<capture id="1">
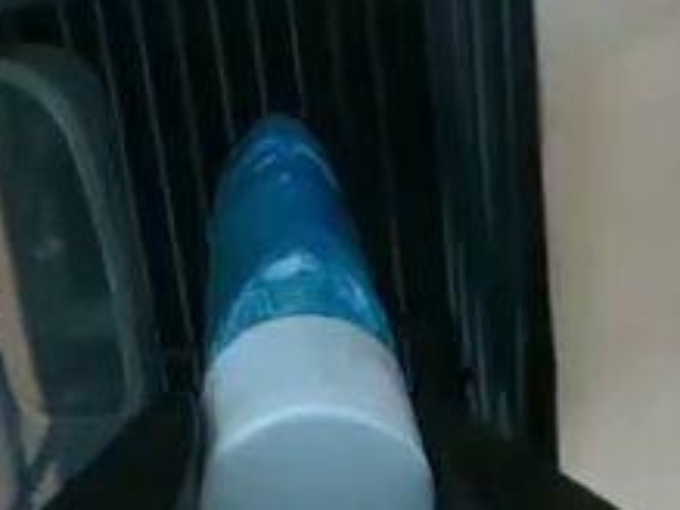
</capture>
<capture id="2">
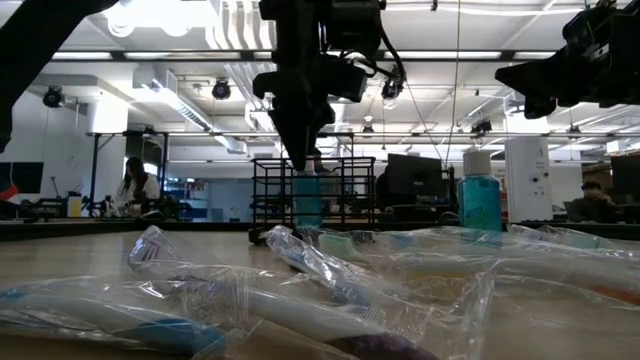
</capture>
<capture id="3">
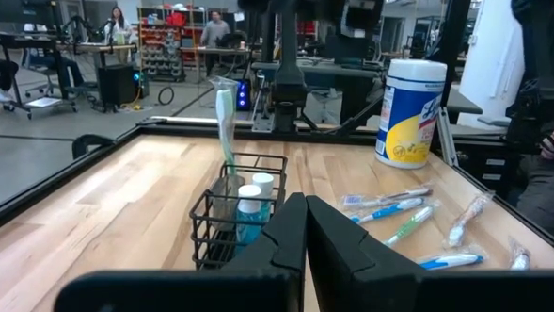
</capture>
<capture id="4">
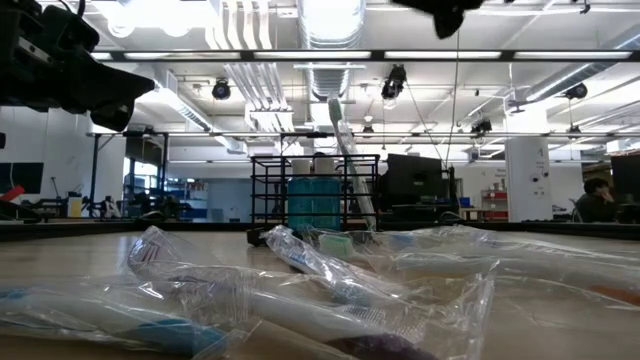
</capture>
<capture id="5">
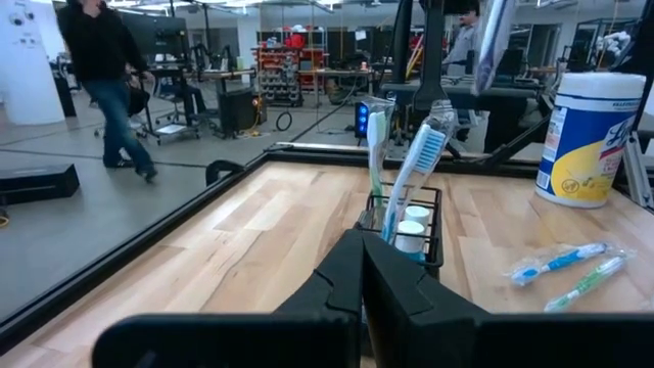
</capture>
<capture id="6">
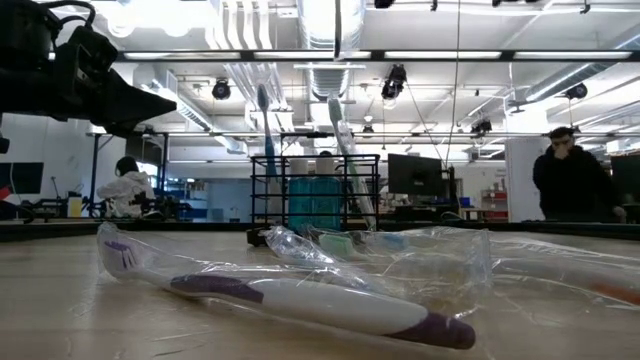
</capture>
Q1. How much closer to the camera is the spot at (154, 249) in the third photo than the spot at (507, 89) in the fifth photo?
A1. 604 mm

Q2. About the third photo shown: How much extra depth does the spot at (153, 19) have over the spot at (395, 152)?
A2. 3799 mm

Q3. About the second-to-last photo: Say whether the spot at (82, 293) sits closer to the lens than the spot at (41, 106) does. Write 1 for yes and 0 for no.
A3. 1

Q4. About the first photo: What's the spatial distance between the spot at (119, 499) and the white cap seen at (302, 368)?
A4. 24 mm

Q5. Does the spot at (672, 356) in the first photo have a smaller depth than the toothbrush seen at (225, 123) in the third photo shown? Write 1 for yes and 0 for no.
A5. 1

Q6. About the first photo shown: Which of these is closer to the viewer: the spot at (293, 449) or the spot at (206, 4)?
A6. The spot at (293, 449)

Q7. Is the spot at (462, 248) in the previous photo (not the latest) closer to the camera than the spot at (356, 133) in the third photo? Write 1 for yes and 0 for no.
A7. 1

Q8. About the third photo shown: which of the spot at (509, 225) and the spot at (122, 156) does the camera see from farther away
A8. The spot at (122, 156)

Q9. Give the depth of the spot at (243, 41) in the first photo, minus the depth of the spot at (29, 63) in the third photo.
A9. -3391 mm

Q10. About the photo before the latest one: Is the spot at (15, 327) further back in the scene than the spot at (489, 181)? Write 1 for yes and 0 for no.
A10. 0

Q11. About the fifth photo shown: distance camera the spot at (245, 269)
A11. 421 mm

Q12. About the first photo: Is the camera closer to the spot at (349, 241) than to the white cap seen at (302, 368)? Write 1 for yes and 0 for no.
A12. 0

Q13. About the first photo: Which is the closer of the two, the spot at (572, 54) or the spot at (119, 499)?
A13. The spot at (119, 499)

